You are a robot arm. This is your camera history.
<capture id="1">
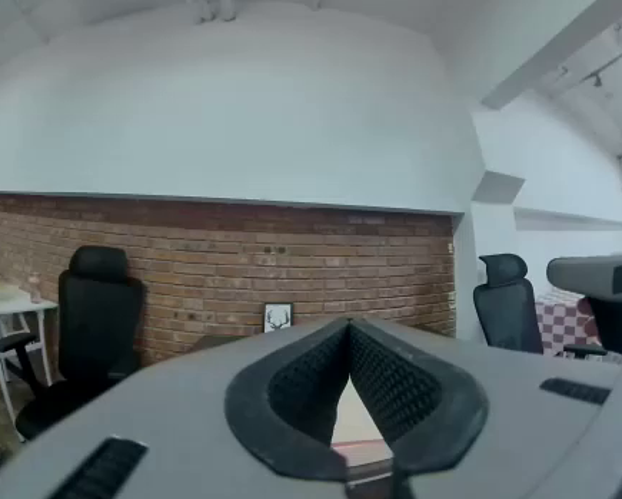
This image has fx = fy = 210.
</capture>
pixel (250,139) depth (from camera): 987 mm.
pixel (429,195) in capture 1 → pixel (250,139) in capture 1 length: 1004 mm.
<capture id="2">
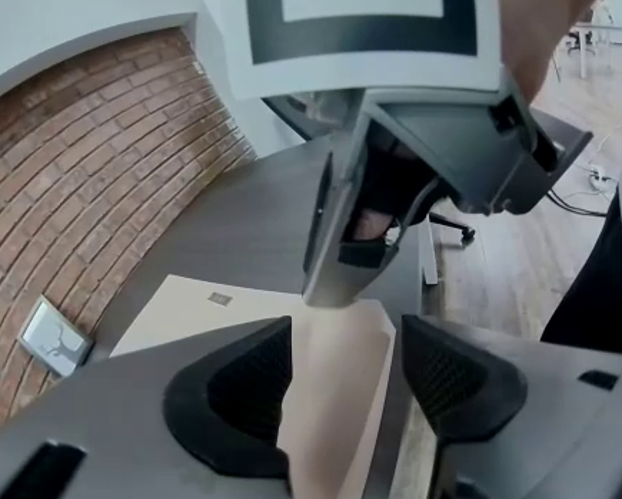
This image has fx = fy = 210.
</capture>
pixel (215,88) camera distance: 795 mm.
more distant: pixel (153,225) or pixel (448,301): Pixel (448,301).
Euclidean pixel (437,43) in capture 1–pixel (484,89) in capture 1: 800 mm.
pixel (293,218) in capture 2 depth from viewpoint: 342 mm.
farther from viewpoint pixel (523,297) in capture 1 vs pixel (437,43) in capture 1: Pixel (437,43) in capture 1.
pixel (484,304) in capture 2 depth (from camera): 706 mm.
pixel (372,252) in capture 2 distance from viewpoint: 109 mm.
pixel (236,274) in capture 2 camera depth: 322 mm.
